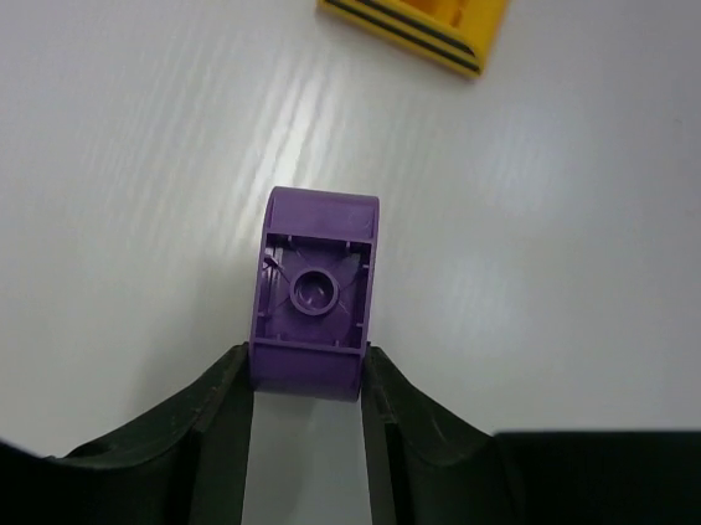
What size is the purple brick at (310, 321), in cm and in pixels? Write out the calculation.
Actual size ≈ 5.7 cm
Edge pixels: (303, 392), (324, 193)
Size in the image = √((324 - 303)² + (392 - 193)²) = 200 px
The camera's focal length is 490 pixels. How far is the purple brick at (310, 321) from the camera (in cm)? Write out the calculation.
Distance from the camera = focal length × actual size / size in the image = 490 × 5.7 / 200 = 14.0 cm
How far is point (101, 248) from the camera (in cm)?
16.4
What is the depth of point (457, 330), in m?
0.181
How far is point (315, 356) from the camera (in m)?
0.132
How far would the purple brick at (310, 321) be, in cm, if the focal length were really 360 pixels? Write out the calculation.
Distance from the camera = focal length × actual size / size in the image = 360 × 5.7 / 200 = 10.3 cm
